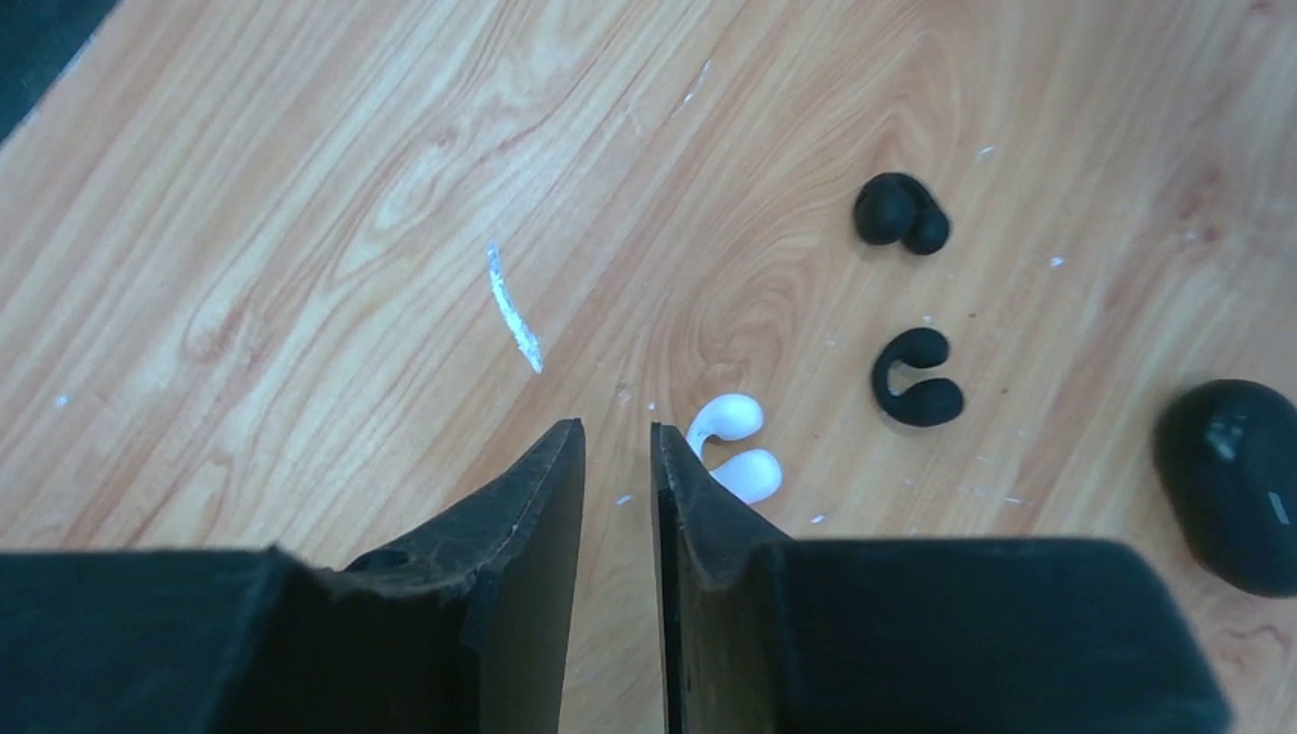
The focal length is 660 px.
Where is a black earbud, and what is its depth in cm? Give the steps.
Position in the image: (926, 405)
Endpoints: (901, 333), (927, 426)
Size in the image = √((927 − 901)² + (426 − 333)²) = 97 px
Physical size ≈ 2.6 cm
Distance from the camera = focal length × physical size / size in the image = 660 × 2.6 / 97 = 17.7 cm
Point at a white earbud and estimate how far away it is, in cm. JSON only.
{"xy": [750, 474], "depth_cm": 16.6}
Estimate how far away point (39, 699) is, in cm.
3.0
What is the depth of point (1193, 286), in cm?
20.7
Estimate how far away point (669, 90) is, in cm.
17.4
